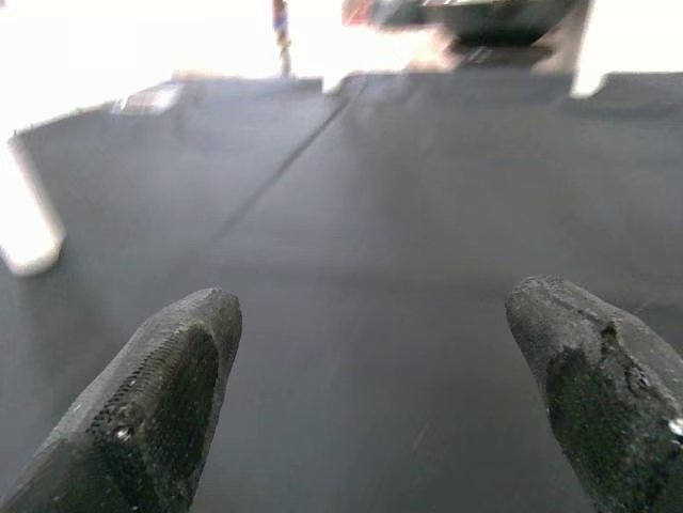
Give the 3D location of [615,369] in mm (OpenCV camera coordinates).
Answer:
(42, 18, 66)

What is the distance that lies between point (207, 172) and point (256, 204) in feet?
0.355

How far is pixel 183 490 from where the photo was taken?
0.070 metres

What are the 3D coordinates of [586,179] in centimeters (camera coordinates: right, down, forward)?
(24.3, -7.2, 42.8)

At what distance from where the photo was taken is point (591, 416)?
0.071m

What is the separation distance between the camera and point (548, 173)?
1.448ft

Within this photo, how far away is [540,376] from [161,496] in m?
0.071

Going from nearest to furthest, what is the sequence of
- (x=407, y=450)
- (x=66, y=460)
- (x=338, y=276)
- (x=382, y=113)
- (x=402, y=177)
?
(x=66, y=460) < (x=407, y=450) < (x=338, y=276) < (x=402, y=177) < (x=382, y=113)

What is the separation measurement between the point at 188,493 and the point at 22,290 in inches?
12.29

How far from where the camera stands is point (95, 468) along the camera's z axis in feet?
0.187

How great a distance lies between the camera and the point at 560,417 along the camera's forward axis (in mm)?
79

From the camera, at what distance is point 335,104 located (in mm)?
714

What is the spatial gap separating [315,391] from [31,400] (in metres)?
0.151

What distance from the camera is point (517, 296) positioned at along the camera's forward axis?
98 mm

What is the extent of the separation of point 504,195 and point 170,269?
303mm

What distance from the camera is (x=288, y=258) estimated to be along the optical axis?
0.332 meters

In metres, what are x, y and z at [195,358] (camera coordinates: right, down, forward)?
(-0.025, 0.018, 0.074)

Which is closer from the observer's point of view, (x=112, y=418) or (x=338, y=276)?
(x=112, y=418)

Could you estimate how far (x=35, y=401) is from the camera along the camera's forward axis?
0.228 meters

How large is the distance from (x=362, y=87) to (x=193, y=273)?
596 millimetres

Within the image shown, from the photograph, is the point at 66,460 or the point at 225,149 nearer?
the point at 66,460

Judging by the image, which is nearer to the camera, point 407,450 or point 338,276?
point 407,450

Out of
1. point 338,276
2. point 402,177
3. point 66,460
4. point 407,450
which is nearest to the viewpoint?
point 66,460
